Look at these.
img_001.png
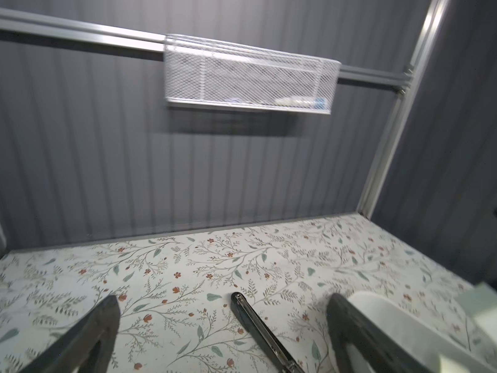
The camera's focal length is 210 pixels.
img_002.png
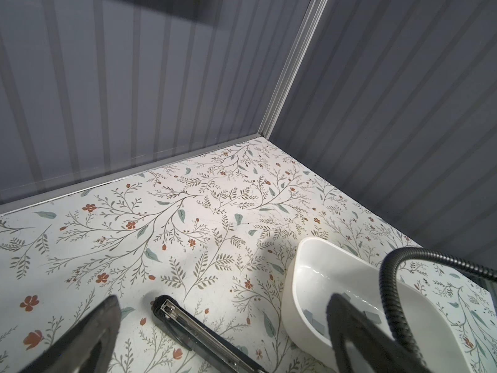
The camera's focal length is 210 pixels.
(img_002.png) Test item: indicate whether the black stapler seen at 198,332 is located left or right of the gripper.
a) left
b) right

a

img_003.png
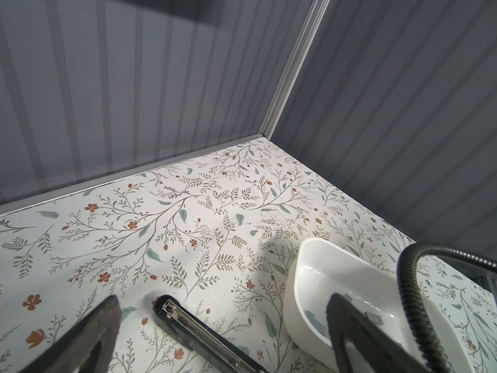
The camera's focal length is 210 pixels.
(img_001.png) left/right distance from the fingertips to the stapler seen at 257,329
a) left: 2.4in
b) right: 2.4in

b

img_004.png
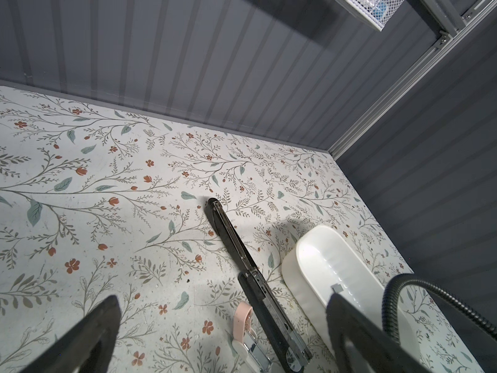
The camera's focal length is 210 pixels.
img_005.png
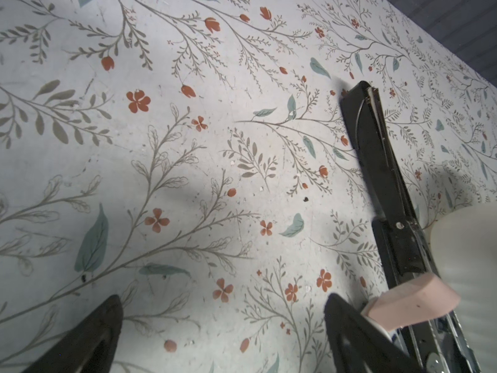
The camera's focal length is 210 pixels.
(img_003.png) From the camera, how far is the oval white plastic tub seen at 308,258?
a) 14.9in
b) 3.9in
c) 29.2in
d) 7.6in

a

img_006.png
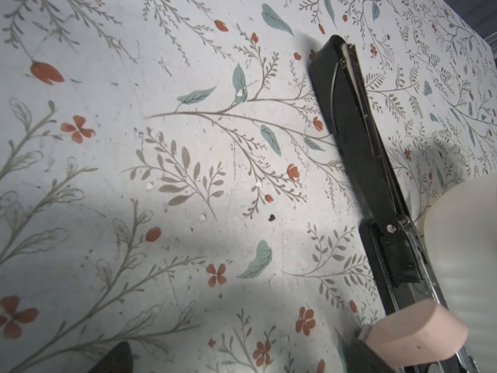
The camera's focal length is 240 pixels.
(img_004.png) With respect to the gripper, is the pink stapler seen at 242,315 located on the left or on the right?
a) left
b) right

b

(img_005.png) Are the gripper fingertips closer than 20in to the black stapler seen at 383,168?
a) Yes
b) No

a

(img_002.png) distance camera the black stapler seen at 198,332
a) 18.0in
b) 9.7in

b

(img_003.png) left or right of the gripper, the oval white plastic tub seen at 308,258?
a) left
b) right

b

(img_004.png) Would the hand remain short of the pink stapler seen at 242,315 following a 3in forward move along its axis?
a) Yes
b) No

a

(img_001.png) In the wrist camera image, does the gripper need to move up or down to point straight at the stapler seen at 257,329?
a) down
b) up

a

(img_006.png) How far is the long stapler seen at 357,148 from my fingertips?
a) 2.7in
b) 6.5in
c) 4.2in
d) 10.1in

b

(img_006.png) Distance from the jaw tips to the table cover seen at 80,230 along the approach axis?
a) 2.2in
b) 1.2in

b

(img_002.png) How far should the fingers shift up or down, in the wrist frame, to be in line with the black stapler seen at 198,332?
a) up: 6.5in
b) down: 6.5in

b

